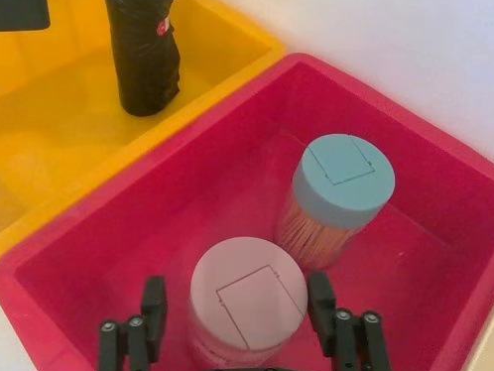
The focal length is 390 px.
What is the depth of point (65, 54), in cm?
31.4
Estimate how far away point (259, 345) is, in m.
0.149
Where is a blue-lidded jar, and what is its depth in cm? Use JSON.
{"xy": [342, 188], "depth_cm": 19.0}
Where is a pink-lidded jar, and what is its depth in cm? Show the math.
Position in the image: (248, 301)
Endpoints: (191, 277), (304, 315)
Apparent span = sqrt((304 - 191)^2 + (315 - 277)^2) = 119 px
Actual span ≈ 5.0 cm
Distance from the camera = focal length * actual span / apparent span = 390 * 5.0 / 119 = 16.4 cm
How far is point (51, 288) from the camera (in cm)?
20.0
